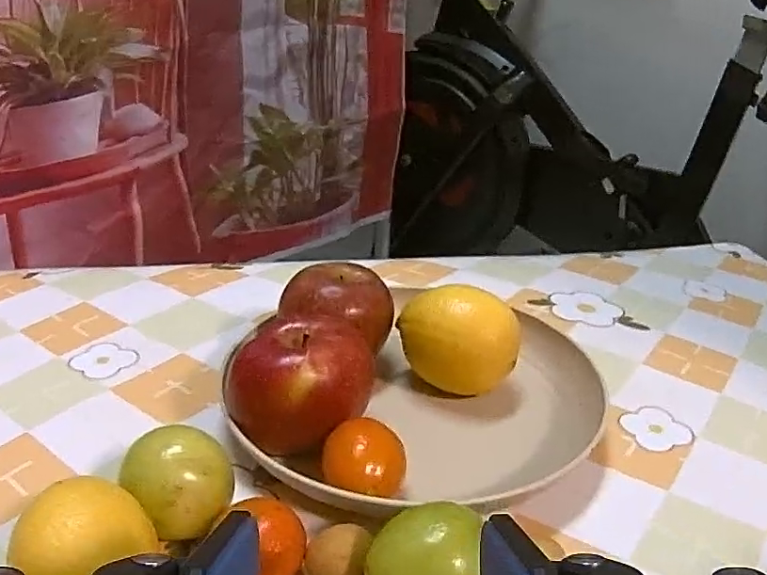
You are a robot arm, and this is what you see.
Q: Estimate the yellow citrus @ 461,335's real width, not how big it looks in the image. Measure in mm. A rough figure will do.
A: 60 millimetres
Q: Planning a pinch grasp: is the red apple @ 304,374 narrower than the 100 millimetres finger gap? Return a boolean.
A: True
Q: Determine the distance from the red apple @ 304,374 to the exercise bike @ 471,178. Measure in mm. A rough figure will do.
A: 1183 millimetres
